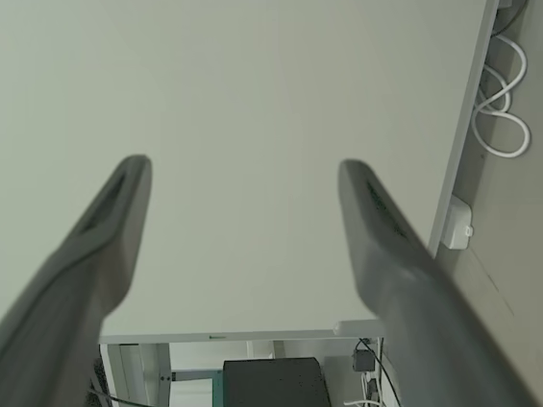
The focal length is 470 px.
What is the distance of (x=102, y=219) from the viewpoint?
0.09 m

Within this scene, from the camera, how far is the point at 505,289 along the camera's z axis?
851 millimetres

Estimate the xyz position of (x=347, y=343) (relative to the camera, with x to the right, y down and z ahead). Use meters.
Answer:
(0.293, 0.543, 1.933)

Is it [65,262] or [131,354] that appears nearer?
[65,262]

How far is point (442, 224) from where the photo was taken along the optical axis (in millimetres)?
934

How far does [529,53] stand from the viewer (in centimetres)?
73.7

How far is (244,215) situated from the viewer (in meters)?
0.87

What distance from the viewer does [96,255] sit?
7.9 cm

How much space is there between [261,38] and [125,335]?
26.69 inches

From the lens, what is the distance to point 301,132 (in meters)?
0.79

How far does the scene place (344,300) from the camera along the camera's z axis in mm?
1020

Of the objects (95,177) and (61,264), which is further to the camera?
(95,177)

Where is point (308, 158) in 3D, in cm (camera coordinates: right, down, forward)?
(6.2, -7.9, 82.0)

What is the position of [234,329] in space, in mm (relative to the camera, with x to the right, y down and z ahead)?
(-80, 265, 1030)

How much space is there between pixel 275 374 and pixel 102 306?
234.2 cm

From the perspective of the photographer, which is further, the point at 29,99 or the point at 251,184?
the point at 251,184

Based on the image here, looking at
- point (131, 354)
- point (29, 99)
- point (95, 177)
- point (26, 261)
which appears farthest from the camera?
point (131, 354)

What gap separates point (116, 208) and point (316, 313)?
0.98 m

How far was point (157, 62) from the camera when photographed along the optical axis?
0.69 metres

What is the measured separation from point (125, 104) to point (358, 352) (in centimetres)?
112.0

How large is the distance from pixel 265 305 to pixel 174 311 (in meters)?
0.19

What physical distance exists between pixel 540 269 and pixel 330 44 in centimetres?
47.8

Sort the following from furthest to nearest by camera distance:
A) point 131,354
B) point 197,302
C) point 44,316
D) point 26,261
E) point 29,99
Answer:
point 131,354 > point 197,302 > point 26,261 > point 29,99 > point 44,316
